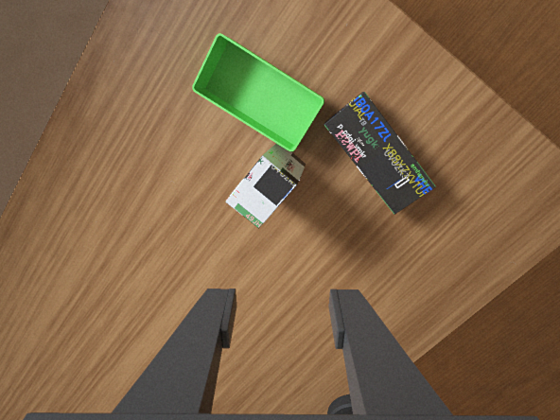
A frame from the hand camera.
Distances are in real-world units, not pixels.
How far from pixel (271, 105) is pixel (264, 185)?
roughly 129 mm
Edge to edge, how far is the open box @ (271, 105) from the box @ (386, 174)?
roughly 13 mm
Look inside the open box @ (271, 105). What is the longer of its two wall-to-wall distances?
roughly 133 mm
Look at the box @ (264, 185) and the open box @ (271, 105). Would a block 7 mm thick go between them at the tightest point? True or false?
false
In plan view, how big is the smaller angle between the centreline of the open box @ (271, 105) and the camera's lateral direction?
roughly 31 degrees
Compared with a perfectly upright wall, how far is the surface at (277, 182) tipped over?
roughly 90 degrees
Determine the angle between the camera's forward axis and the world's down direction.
roughly 21 degrees
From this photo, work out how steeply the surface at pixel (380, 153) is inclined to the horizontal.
roughly 0 degrees
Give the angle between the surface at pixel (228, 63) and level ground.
roughly 0 degrees
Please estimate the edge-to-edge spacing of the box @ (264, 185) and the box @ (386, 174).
roughly 51 mm
